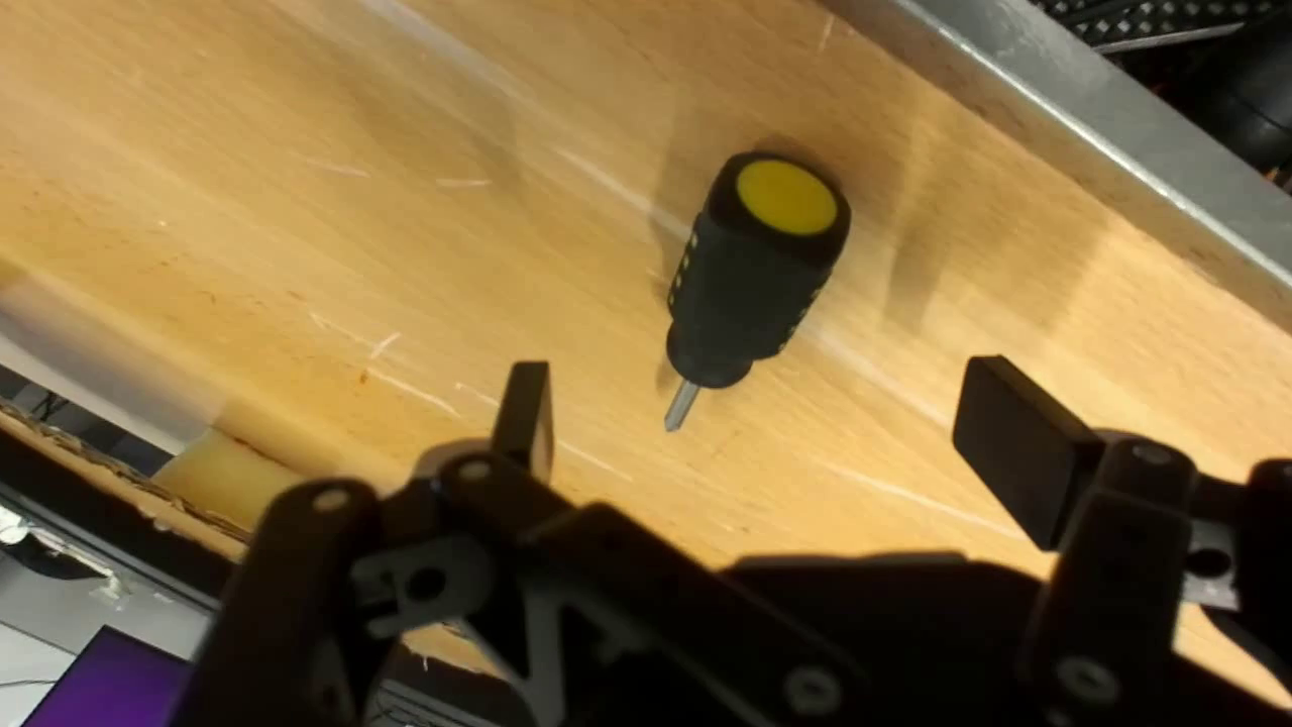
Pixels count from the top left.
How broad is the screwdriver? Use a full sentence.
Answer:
The breadth of the screwdriver is about 2.9 cm.
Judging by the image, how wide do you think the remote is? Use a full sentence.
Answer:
I can't answer that: there isn't a remote in the photo.
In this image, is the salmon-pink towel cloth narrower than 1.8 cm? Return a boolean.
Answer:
This photo doesn't show any salmon-pink towel cloth.
